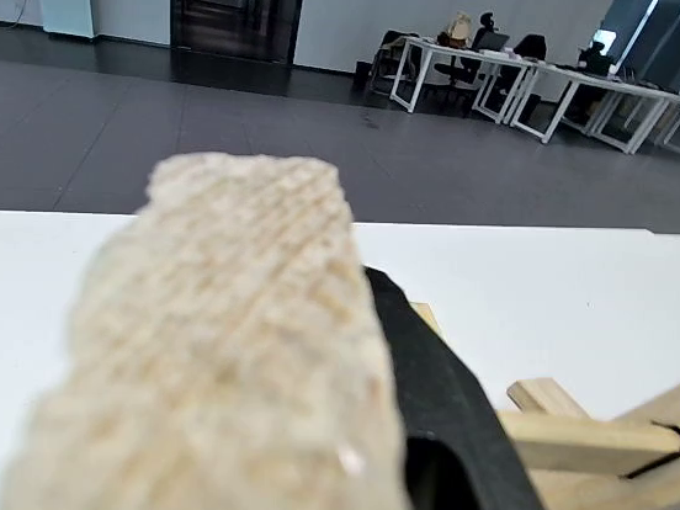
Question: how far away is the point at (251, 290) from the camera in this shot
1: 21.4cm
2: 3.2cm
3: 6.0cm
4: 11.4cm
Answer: 3

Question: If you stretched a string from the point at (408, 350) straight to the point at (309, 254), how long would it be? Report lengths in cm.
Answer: 2.3cm.

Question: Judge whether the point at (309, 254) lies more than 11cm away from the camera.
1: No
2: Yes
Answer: 1

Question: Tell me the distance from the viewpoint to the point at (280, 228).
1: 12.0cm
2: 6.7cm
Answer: 2

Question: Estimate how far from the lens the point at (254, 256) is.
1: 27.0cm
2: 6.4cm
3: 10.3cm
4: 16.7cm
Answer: 2

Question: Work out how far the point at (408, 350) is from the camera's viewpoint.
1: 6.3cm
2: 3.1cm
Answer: 1

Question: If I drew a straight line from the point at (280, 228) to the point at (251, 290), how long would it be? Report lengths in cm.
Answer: 1.3cm.

